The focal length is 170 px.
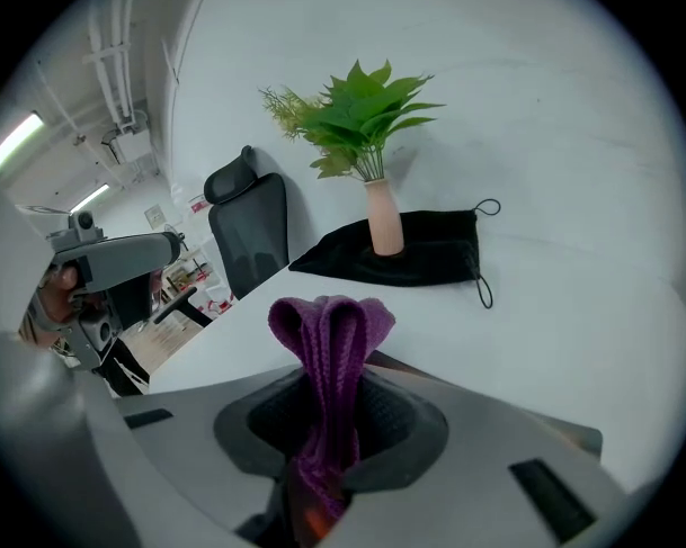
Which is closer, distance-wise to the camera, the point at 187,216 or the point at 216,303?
the point at 216,303

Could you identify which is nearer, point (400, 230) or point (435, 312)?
point (435, 312)

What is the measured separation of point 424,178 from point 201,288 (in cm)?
206.6

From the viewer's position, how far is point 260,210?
588 millimetres

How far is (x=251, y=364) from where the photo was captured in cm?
17.7

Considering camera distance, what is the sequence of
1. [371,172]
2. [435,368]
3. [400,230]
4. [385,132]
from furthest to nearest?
[400,230]
[371,172]
[385,132]
[435,368]

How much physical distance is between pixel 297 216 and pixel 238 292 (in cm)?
50.9

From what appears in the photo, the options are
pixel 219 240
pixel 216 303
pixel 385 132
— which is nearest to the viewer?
pixel 385 132

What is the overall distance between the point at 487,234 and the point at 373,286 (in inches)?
10.20

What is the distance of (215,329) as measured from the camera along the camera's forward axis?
25.4 cm

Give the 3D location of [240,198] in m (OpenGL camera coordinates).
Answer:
(-0.419, 0.315, -0.606)

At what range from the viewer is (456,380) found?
11.1cm

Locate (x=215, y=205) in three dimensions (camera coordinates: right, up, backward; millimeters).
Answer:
(-610, 337, -675)

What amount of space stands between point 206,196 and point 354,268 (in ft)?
2.66

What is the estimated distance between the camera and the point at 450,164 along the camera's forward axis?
0.860 feet

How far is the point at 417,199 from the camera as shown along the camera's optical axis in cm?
34.1

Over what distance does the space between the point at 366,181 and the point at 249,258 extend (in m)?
0.63

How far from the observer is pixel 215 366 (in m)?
0.18

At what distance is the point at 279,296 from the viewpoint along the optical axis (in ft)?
0.95

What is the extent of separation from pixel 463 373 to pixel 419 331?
0.06 meters

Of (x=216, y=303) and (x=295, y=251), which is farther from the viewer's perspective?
(x=216, y=303)

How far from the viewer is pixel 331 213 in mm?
516

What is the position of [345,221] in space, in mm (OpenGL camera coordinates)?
(7, 160, -503)
